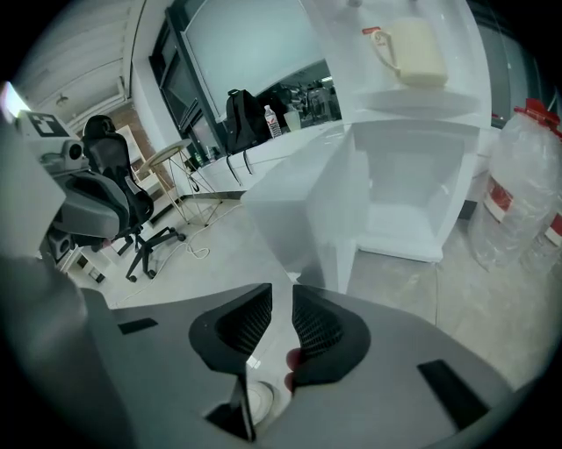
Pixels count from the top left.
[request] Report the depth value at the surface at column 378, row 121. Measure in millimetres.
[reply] Somewhere near 174 millimetres.
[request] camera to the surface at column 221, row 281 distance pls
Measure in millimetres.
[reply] I'd say 529 millimetres.
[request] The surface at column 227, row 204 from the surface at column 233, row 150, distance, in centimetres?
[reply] approx 51.6 centimetres
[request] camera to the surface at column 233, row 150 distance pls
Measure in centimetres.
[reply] It's roughly 93.1 centimetres from the lens.
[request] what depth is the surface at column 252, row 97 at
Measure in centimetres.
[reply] About 74.5 centimetres.
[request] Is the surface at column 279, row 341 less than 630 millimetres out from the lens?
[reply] yes
